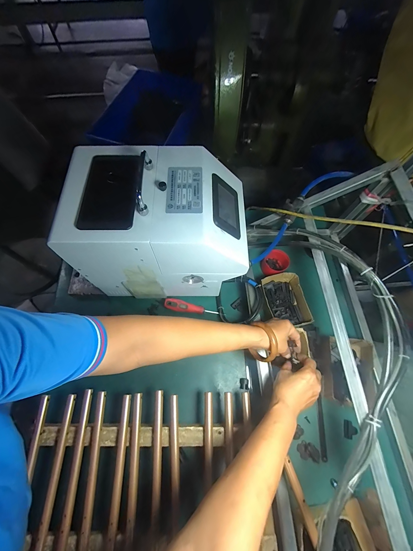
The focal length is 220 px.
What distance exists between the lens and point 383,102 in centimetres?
85.7

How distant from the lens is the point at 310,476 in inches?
17.84

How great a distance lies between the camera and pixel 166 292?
0.570 meters

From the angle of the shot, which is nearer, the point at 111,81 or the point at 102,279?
the point at 102,279

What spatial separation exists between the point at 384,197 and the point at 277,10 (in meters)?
0.601

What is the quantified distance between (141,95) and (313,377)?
1416 mm

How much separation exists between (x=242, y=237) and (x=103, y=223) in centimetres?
25.6

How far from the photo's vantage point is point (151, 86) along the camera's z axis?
119.3 centimetres

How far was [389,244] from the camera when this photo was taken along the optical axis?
33.99 inches

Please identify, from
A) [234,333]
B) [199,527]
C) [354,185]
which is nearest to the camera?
[199,527]

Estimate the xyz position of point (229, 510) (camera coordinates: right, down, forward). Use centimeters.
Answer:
(2.6, 27.4, 25.4)

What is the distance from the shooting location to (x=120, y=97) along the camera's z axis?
44.34 inches

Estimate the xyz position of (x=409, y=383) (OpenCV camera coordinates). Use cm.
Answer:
(62.2, 33.3, 70.5)

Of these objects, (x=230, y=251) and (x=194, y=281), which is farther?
(x=194, y=281)

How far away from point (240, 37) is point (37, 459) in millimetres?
966

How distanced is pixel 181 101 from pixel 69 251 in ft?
4.181

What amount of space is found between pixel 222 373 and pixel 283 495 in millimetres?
244

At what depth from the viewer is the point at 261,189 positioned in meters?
0.919

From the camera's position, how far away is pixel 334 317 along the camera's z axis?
45.3 cm

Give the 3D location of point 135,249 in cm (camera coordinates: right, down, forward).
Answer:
(-11.9, -4.3, 37.0)

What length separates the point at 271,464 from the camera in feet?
1.020

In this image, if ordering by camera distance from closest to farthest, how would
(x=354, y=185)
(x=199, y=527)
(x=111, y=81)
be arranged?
1. (x=199, y=527)
2. (x=354, y=185)
3. (x=111, y=81)
